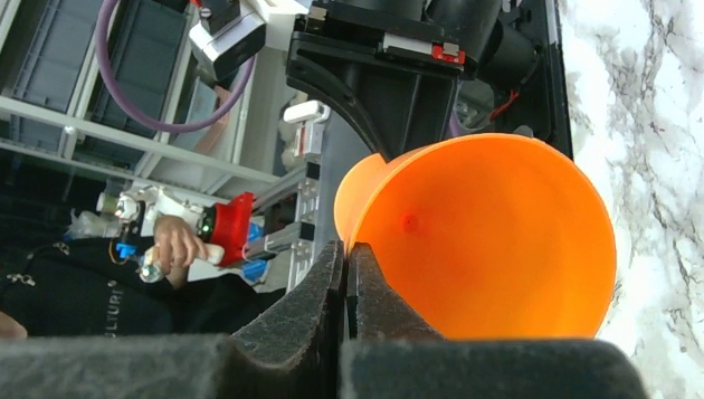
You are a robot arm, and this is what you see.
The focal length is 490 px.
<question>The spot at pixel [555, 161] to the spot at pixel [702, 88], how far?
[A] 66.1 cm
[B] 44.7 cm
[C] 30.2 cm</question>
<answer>[C] 30.2 cm</answer>
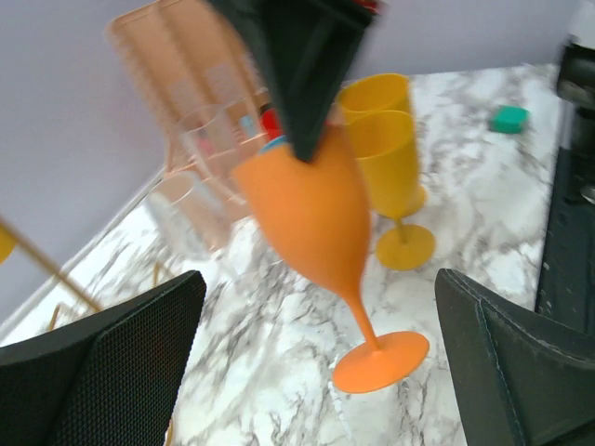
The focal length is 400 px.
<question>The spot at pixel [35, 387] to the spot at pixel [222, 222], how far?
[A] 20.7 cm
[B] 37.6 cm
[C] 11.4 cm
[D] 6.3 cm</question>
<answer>[B] 37.6 cm</answer>
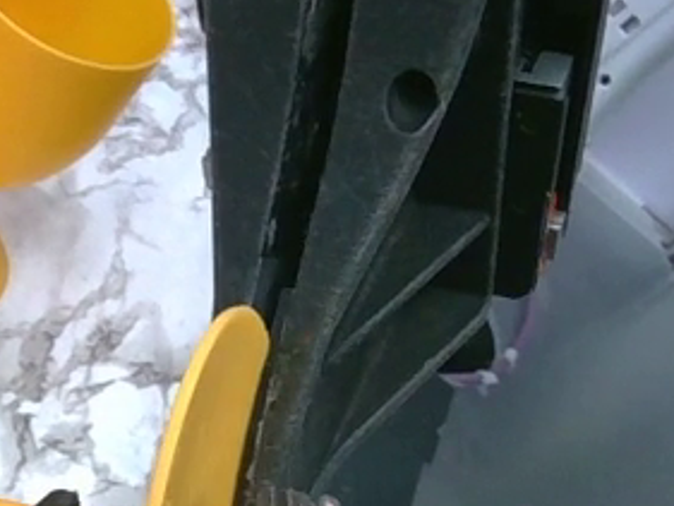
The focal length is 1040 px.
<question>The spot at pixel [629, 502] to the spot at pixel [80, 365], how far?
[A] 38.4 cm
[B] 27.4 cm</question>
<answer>[A] 38.4 cm</answer>
